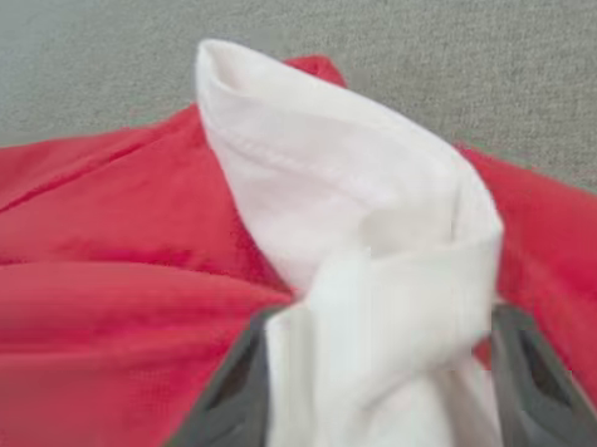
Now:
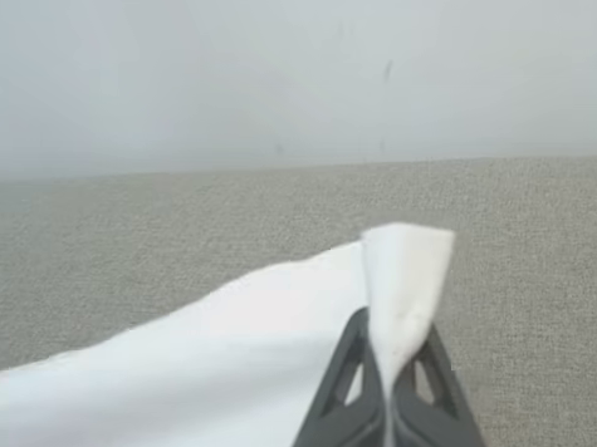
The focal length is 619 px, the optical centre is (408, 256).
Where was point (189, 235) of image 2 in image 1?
out of view
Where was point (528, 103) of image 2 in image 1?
out of view
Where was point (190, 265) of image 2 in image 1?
out of view
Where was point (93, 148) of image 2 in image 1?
out of view
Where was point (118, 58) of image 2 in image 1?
out of view
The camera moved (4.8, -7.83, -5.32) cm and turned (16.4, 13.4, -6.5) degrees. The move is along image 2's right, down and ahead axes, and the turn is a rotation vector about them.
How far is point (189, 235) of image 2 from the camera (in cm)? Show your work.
Match in image 1: out of view, so can't triangulate
Depth ≈ 35.6 cm
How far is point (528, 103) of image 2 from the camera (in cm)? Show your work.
Match in image 1: out of view, so can't triangulate
Depth ≈ 51.4 cm
